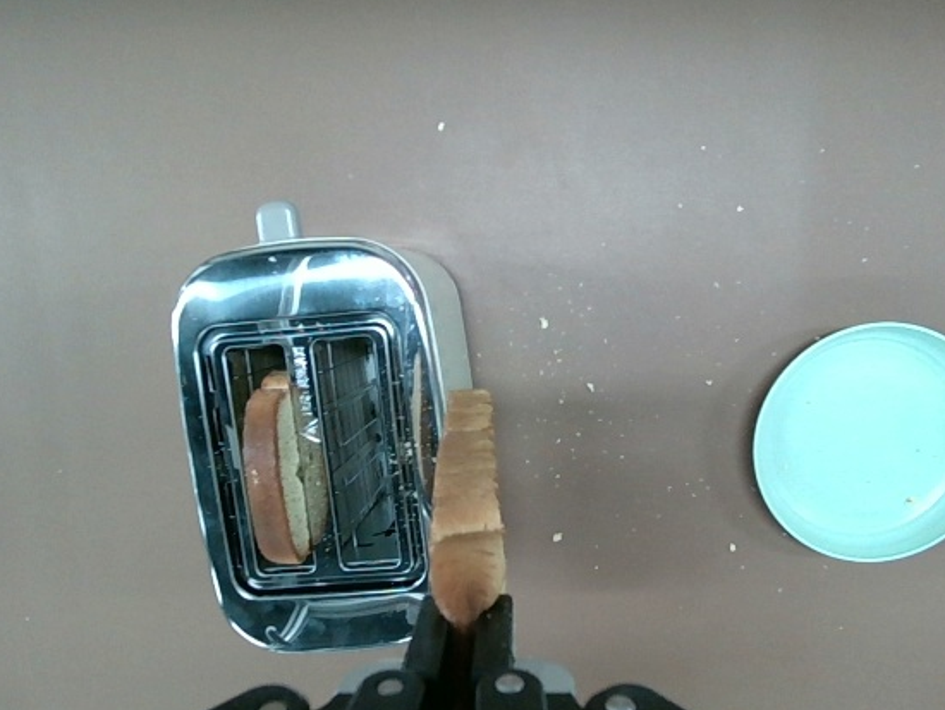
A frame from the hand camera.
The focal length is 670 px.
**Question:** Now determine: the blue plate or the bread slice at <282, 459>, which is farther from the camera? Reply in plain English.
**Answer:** Of the blue plate and the bread slice at <282, 459>, the camera is farther from the blue plate.

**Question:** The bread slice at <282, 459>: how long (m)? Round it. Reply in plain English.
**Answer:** Tip to tip, the bread slice at <282, 459> measures about 0.11 meters.

